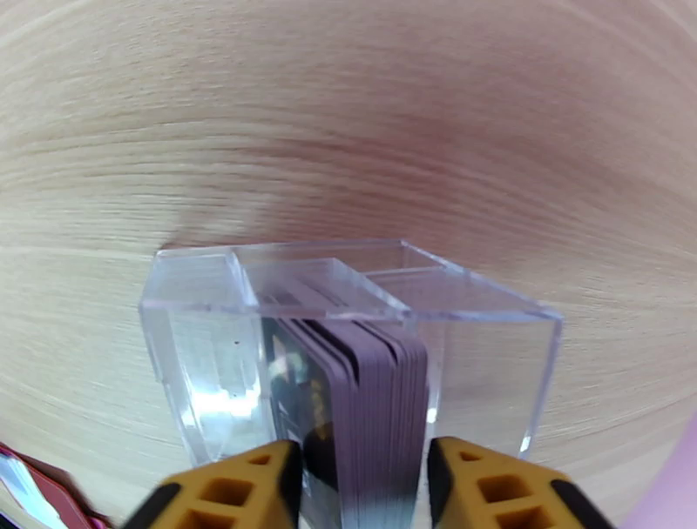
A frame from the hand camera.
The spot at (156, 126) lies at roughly 11 cm from the camera.
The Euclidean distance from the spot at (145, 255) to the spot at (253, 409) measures 8 cm.
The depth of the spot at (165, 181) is 11 cm.
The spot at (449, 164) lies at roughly 12 cm from the camera.
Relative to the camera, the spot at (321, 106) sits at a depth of 11 cm.
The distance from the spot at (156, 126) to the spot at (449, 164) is 11 cm.
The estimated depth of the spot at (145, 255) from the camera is 12 cm.
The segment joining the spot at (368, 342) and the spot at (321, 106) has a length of 8 cm.
